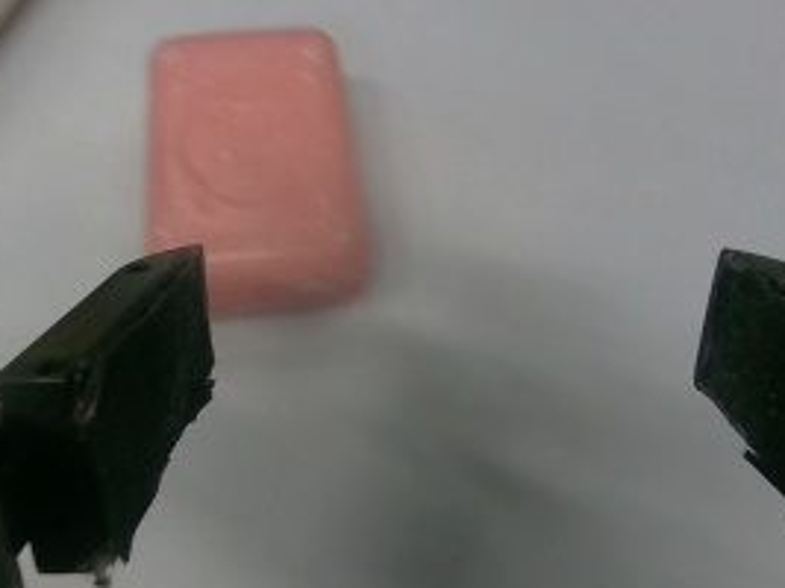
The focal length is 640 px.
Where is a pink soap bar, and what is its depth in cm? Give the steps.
Pixel: (254, 192)
Edges: (151, 181), (353, 162)
Size in the image = √((353 − 151)² + (181 − 162)²) = 203 px
Actual size ≈ 5.0 cm
Distance = focal length × actual size ÷ size in the image = 640 × 5.0 ÷ 203 = 15.8 cm
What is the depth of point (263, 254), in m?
0.147
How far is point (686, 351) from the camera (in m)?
0.176
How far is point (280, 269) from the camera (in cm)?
14.7
